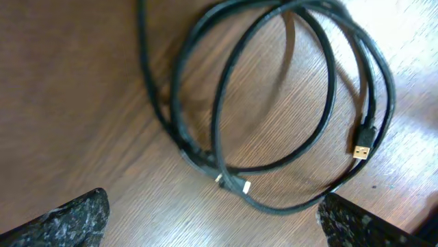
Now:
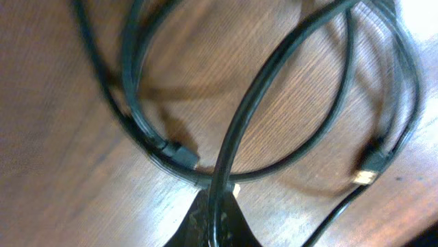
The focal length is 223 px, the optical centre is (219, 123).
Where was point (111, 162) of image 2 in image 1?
[140, 165]
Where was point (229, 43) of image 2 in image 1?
[239, 72]
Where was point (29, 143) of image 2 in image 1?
[76, 146]
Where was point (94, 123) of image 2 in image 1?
[132, 130]
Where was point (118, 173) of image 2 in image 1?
[144, 176]
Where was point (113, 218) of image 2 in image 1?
[133, 220]
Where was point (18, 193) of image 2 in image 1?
[56, 192]
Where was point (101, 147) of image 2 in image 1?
[134, 152]
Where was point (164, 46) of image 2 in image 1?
[192, 73]
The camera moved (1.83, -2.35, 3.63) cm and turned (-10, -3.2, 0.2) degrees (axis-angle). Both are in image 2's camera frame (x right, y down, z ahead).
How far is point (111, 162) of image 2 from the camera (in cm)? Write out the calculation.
Match in image 1: (140, 165)
Lens distortion: small
Corrected for the turn = (140, 165) rotated by (10, 3.2, -0.2) degrees = (155, 125)
Disparity in x = 155 − 111 = 44 px
Pixels from centre = 155 − 219 = -64 px
Depth = (focal length × move right − pixels from centre × move ahead) ÷ disparity = (223 × 1.83 − (-64) × 3.63) ÷ 44 = (408.09 − (-232.32)) ÷ 44 = 640.41 ÷ 44 = 14.6 cm
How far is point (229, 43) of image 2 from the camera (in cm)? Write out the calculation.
Match in image 1: (239, 72)
Lens distortion: small
Corrected for the turn = (239, 72) rotated by (10, 3.2, -0.2) degrees = (253, 28)
Disparity in x = 253 − 229 = 24 px
Pixels from centre = 253 − 219 = 34 px
Depth = (focal length × move right − pixels from centre × move ahead) ÷ disparity = (223 × 1.83 − 34 × 3.63) ÷ 24 = (408.09 − 123.42) ÷ 24 = 284.67 ÷ 24 = 11.9 cm
